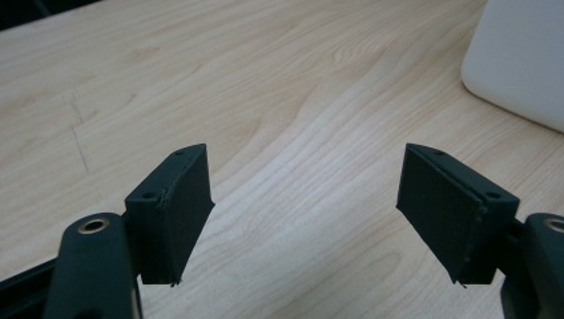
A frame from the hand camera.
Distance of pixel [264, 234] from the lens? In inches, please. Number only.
6

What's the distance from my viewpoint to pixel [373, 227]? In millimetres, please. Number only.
157

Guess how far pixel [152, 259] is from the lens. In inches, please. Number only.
3

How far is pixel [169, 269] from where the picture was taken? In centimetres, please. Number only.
8

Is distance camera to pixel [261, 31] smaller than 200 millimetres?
no

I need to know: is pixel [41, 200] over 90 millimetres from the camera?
yes

